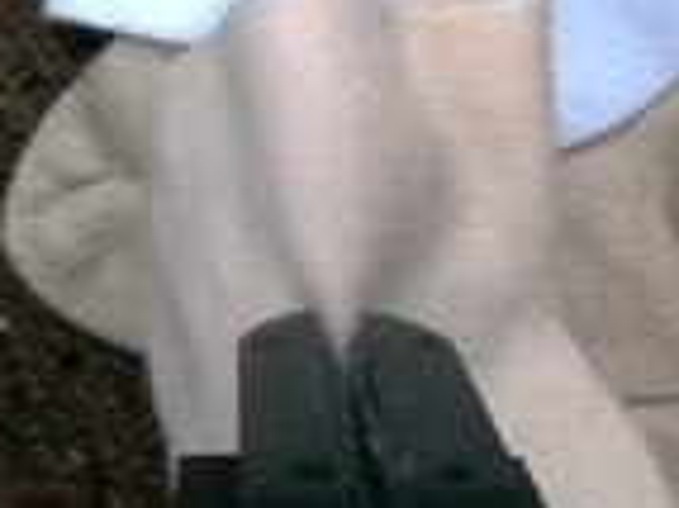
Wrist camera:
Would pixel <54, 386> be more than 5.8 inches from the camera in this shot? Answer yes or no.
yes
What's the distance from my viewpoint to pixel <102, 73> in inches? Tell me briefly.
The camera is 8 inches from pixel <102, 73>.
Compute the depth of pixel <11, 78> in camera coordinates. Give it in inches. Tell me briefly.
Depth: 8 inches.
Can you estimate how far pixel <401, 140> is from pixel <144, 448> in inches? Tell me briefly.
Estimated: 4 inches.
